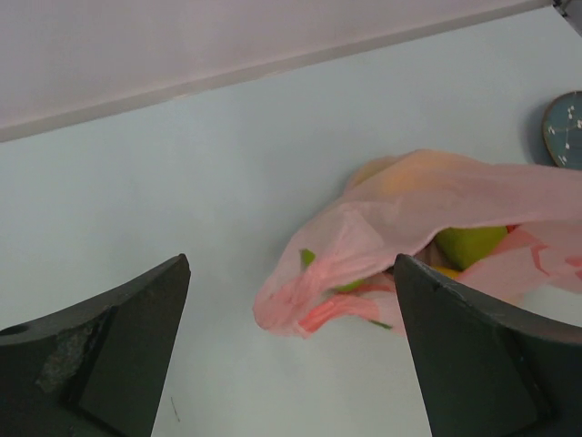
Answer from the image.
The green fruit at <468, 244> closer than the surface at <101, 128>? yes
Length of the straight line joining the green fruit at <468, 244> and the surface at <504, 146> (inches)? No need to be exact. 9 inches
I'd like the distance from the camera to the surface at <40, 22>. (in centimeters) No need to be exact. 37 centimeters
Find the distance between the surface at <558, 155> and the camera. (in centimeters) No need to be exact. 52 centimeters
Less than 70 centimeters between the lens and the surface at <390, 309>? yes
